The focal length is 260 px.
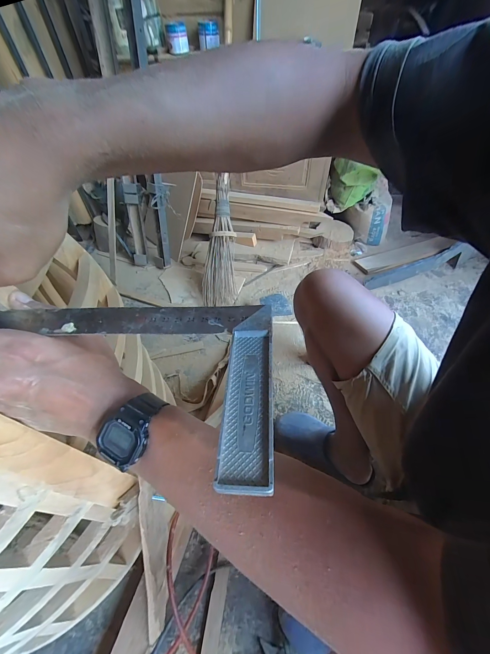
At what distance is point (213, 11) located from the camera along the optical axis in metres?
0.89

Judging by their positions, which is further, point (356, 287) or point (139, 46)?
point (139, 46)

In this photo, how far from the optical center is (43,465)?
0.22m

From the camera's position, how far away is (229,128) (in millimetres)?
184

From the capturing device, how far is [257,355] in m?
0.17

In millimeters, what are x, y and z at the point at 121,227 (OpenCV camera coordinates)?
(-595, -477, 1251)

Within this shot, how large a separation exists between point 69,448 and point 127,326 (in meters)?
0.15

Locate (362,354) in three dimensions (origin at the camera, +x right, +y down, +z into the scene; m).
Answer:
(0.196, 0.046, 0.435)

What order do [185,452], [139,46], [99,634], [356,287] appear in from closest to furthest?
[185,452] < [356,287] < [99,634] < [139,46]

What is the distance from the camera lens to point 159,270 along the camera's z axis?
118.2cm

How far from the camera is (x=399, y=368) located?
42.2 cm

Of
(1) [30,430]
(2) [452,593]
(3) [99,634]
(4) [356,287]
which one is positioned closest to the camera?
(2) [452,593]

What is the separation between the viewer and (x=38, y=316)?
212 mm

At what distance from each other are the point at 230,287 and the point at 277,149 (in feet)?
2.72

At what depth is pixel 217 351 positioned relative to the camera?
89.6 cm

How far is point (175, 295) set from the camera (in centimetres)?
107.2

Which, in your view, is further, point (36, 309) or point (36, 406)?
point (36, 309)

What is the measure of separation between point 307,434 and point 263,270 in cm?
71.7

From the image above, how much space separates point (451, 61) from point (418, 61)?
20 millimetres

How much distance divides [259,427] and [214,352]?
30.11 inches

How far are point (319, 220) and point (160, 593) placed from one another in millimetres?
1184

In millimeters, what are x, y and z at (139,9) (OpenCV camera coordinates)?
(-303, -912, 749)

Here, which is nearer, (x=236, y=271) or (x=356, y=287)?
(x=356, y=287)
